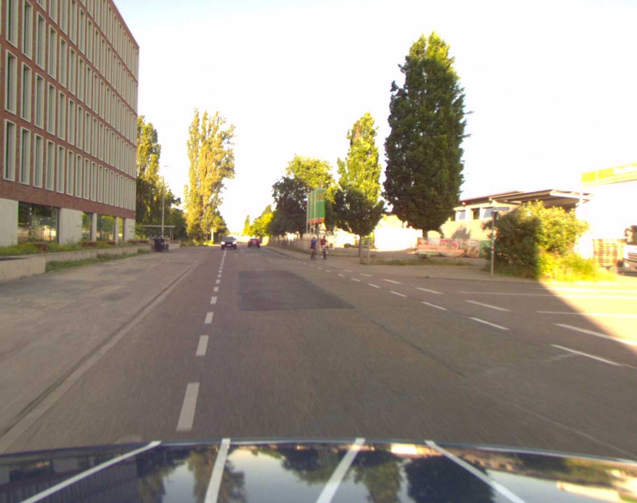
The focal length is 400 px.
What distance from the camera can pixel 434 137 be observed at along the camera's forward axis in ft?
85.3

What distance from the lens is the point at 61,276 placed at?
43.5ft

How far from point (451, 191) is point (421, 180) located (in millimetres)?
2112

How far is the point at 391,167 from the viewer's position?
26.4 m

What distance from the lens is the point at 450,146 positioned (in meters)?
26.5

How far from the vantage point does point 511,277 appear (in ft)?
70.1

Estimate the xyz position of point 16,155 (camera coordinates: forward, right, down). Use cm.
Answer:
(1701, -1519, -483)

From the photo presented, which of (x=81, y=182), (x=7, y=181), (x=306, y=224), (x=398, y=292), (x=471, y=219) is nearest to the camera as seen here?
(x=398, y=292)

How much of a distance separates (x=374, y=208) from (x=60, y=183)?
27.1 metres

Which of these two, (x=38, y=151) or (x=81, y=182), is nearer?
(x=38, y=151)

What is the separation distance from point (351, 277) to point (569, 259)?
9.62 meters

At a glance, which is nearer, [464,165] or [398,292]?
[398,292]

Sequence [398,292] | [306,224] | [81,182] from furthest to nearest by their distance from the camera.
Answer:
[306,224], [81,182], [398,292]

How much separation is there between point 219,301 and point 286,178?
4363cm

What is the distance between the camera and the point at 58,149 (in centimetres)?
2129

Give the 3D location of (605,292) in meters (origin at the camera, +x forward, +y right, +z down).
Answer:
(18.39, 10.62, 1.54)

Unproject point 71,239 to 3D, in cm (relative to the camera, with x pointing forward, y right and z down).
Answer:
(2350, -1647, -76)

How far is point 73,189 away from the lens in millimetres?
23420

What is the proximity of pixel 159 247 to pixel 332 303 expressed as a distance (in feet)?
93.4

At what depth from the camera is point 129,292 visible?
1047cm

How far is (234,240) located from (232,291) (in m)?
40.4

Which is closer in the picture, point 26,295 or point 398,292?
point 26,295

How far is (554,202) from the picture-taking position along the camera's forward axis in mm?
41142
